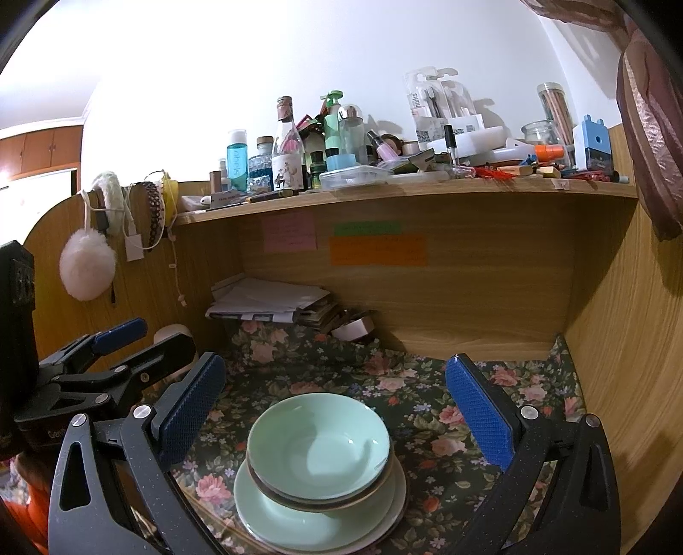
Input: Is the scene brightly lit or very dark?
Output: Brightly lit
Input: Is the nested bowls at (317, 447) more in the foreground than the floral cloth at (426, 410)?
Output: Yep
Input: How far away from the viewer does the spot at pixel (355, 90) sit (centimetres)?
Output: In camera coordinates, the spot at pixel (355, 90) has a depth of 44.6 centimetres.
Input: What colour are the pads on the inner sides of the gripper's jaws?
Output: The pads are blue.
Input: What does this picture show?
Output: A robot gripper's open jaws are in front of stacked dishes on a flower-patterned cloth, below a wooden shelf cluttered with bottles and other small items.
